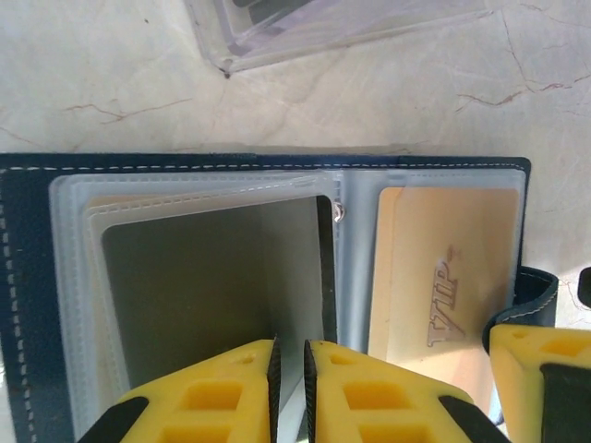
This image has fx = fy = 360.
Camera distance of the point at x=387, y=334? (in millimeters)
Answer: Around 108 mm.
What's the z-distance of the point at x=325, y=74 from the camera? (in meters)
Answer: Around 0.10 m.
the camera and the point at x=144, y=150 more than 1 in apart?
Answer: Yes.
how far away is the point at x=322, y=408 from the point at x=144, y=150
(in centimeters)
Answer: Around 7 cm.
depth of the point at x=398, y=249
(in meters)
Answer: Around 0.10 m.
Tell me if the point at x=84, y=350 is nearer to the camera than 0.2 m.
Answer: Yes.
